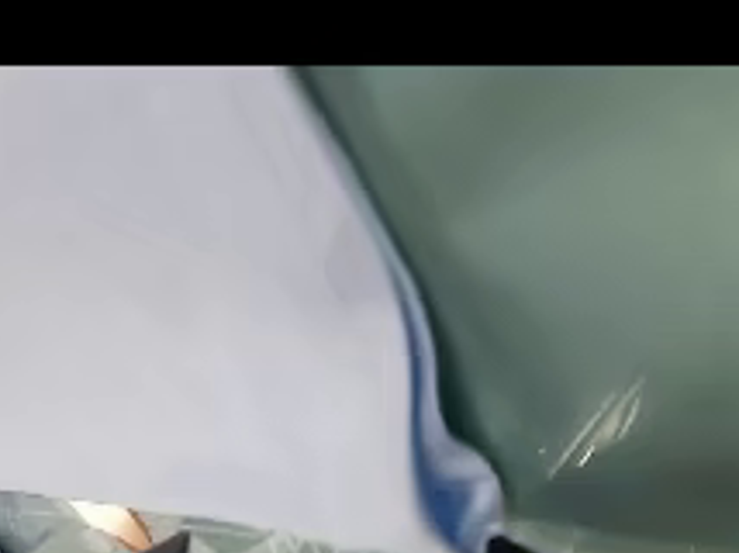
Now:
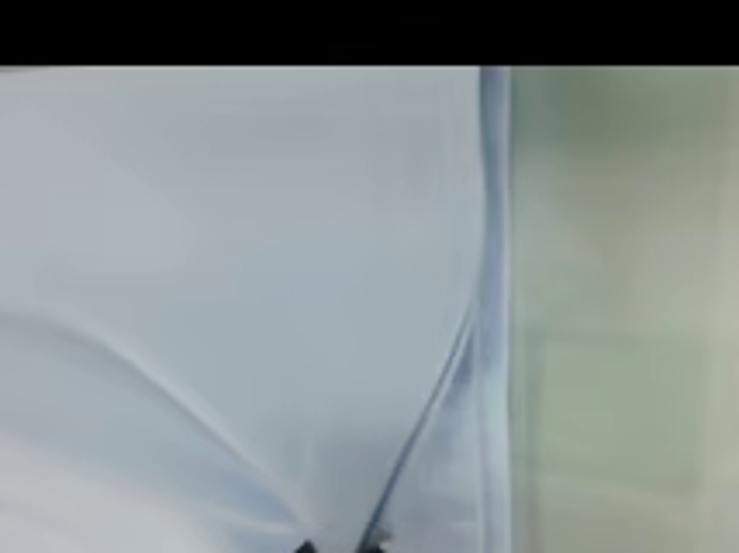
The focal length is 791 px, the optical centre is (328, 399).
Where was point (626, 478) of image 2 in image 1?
out of view
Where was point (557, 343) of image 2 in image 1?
out of view
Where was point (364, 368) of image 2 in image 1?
out of view
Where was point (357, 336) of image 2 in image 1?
out of view
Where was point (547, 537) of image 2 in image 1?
out of view
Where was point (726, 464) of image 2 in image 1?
out of view
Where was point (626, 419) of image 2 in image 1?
out of view
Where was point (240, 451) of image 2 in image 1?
out of view
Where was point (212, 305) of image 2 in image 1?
out of view
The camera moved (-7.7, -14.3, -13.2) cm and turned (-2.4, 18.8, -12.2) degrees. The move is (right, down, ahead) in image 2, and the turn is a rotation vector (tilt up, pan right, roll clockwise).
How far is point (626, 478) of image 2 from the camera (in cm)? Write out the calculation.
In image 1: out of view, so can't triangulate
Depth ≈ 19.5 cm
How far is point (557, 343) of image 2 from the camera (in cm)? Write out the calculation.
In image 1: out of view, so can't triangulate
Depth ≈ 18.7 cm
